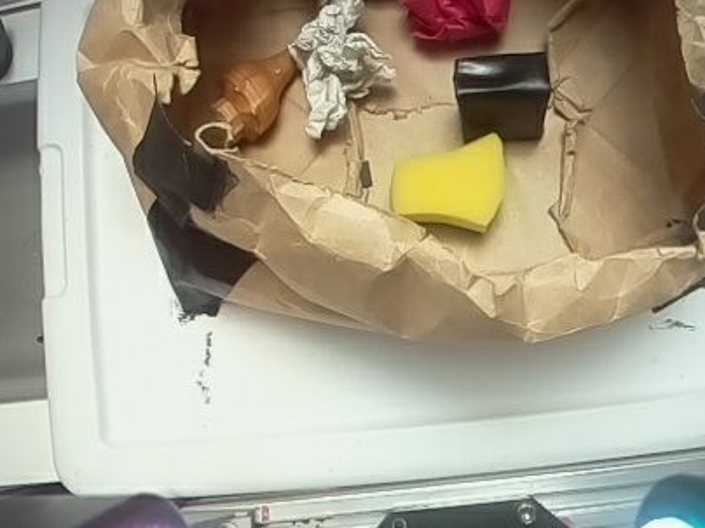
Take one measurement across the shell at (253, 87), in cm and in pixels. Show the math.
True size ~ 3.3 cm
Opposite edges: (239, 63), (273, 120)
Size in pixels = sqrt((273 - 239)**2 + (120 - 63)**2) = 66 px
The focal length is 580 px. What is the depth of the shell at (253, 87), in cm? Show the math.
Depth = focal length * true size / size in pixels = 580 * 3.3 / 66 = 29.0 cm
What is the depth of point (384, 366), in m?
0.288
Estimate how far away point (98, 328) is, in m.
0.294
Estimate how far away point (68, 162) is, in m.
0.302
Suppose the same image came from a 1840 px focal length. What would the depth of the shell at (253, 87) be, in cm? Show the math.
Depth = focal length * true size / size in pixels = 1840 * 3.3 / 66 = 92.0 cm
